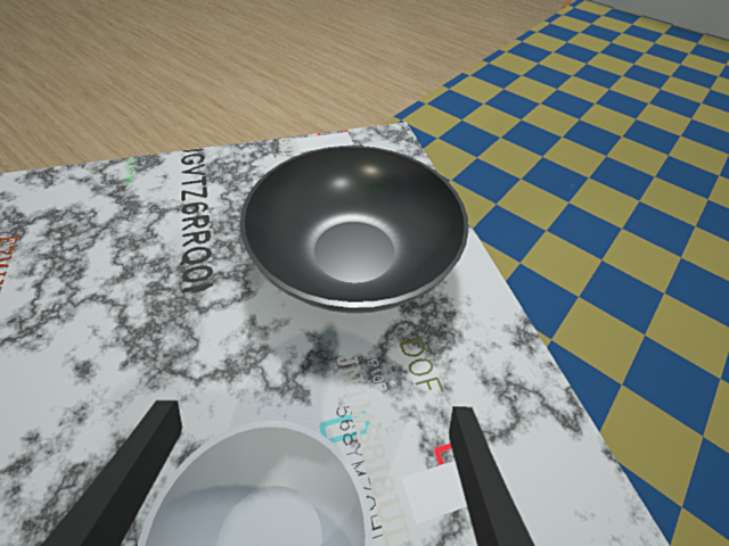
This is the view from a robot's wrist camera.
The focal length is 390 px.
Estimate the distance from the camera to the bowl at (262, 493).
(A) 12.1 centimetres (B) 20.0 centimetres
B

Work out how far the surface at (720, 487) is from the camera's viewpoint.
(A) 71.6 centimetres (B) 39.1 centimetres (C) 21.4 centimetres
C

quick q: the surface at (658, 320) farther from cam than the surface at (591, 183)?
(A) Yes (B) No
B

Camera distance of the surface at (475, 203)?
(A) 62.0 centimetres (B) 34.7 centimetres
B

